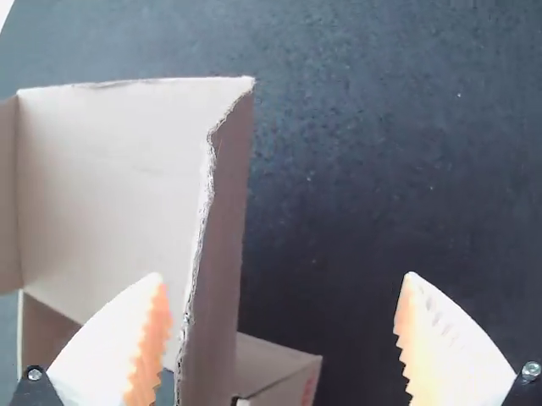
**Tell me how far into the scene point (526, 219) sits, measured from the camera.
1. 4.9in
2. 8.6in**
2.

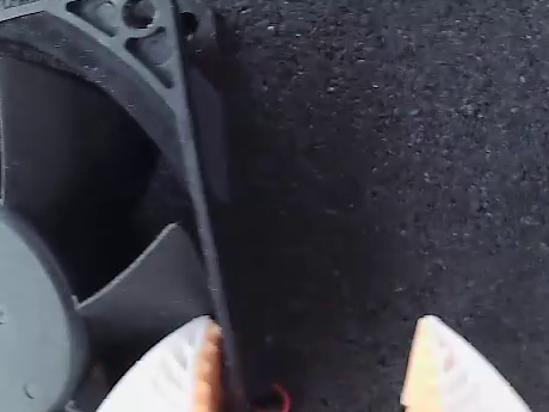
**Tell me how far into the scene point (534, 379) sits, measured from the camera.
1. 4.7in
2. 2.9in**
1.

